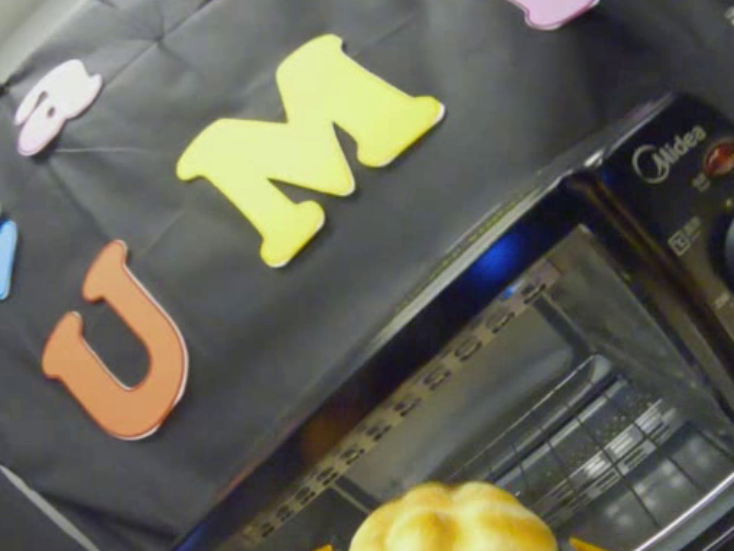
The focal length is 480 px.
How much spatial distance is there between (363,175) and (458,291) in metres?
0.553

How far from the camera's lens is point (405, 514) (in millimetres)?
119

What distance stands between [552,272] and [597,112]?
0.601 meters

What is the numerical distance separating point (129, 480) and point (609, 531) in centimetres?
85.2

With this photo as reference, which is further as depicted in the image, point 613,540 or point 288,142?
point 288,142

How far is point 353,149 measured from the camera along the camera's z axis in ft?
2.170

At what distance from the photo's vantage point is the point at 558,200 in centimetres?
12.4

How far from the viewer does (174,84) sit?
0.716 meters

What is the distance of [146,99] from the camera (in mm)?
722

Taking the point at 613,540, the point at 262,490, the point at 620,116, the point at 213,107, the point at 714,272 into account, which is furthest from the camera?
the point at 213,107

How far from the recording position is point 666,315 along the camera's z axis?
129 mm

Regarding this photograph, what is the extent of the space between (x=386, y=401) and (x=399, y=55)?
26.57 inches

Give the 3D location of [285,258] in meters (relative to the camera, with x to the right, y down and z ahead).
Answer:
(-0.119, -0.031, 0.671)

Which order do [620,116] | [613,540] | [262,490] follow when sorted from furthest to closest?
[620,116] > [613,540] > [262,490]

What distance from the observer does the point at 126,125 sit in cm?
72.6

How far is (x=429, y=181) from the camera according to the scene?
63.5 centimetres

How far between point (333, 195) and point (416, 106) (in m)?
0.194

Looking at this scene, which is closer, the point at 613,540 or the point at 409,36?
the point at 613,540

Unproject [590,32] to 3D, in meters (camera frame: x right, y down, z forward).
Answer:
(0.319, -0.470, 0.581)

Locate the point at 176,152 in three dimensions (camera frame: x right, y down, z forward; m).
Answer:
(-0.321, -0.247, 0.708)

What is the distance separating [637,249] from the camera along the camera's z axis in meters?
0.122

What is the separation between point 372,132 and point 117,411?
2.232 ft

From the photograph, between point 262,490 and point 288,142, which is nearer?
point 262,490
